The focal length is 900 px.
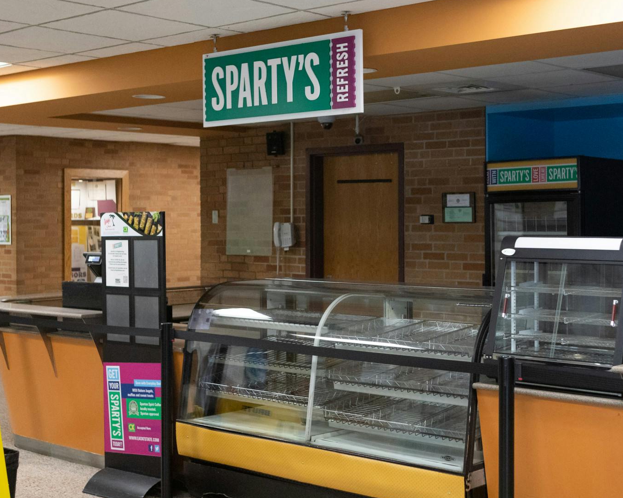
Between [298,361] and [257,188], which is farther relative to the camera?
[257,188]

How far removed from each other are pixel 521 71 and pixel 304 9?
1.78 m

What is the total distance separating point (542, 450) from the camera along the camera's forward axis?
344cm

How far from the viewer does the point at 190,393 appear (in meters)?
4.59

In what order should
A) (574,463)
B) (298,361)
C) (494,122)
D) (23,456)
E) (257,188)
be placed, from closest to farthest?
(574,463)
(298,361)
(23,456)
(494,122)
(257,188)

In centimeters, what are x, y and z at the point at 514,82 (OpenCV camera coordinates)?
(129, -106, 573)

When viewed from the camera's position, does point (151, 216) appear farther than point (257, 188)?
No

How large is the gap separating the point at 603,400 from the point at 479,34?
161cm

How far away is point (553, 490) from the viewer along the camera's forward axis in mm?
3417

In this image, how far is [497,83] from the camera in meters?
5.77

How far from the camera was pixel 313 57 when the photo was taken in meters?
4.20

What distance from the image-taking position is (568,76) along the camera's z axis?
18.2 feet

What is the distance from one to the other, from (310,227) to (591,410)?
183 inches

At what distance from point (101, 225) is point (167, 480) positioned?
1437 mm

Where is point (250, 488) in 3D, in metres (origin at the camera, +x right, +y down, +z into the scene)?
(-0.28, 1.12, 4.25)

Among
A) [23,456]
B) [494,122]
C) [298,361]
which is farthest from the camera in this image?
[494,122]

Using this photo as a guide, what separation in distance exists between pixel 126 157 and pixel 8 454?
609 cm

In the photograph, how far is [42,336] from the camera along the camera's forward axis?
5.34 meters

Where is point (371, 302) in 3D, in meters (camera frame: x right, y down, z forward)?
(0.27, 0.24, 4.14)

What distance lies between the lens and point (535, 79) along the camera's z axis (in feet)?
18.5

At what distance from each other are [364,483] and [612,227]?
3.35 m

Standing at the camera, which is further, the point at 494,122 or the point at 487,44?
the point at 494,122

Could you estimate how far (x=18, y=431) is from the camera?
566 cm
